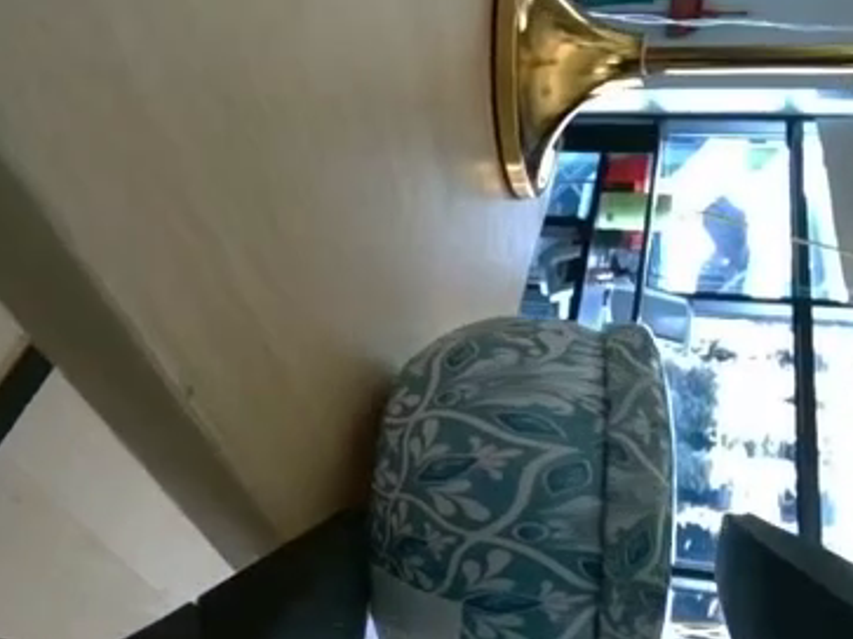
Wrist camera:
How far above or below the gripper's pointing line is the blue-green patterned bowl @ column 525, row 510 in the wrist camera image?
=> Up 0.011 m.
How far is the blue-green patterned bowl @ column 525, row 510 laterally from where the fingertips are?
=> Left 0.003 m.
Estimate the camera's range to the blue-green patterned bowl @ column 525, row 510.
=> 0.095 m.
